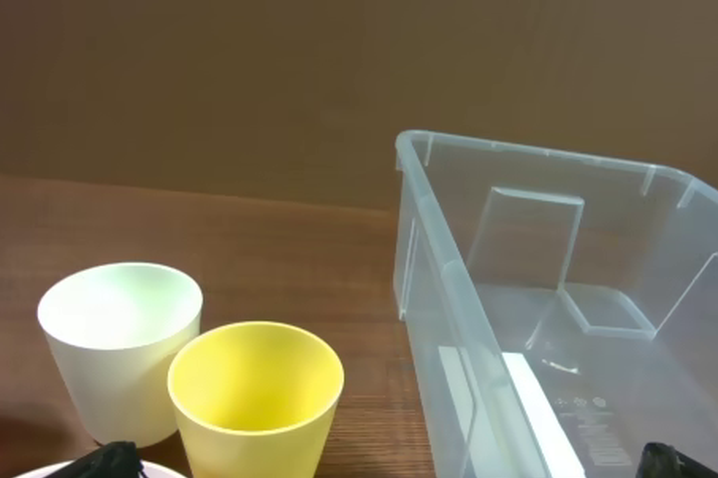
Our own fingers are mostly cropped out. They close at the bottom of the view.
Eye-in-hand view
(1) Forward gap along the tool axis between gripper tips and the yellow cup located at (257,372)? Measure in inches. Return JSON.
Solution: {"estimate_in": 5.9}
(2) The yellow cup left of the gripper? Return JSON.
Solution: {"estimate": true}
